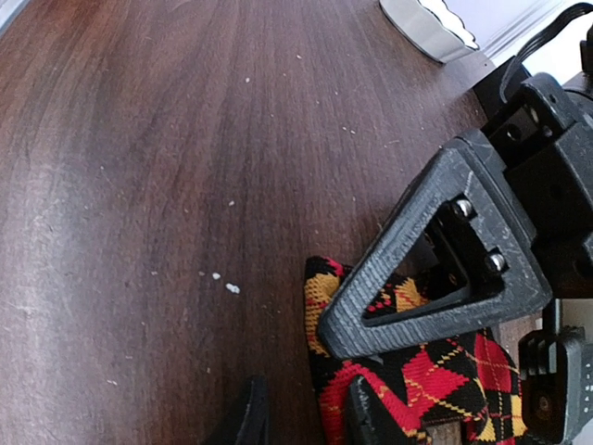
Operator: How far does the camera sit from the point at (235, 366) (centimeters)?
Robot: 9.5 centimeters, roughly.
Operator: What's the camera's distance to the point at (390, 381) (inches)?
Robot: It's about 4.2 inches away.
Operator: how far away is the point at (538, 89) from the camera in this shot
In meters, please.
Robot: Roughly 0.066 meters from the viewpoint.
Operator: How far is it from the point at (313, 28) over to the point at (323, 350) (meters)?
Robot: Approximately 0.209 meters.
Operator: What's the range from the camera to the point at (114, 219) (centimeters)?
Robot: That's 9.3 centimeters.
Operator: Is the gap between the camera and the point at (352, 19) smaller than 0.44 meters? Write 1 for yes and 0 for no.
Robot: 1
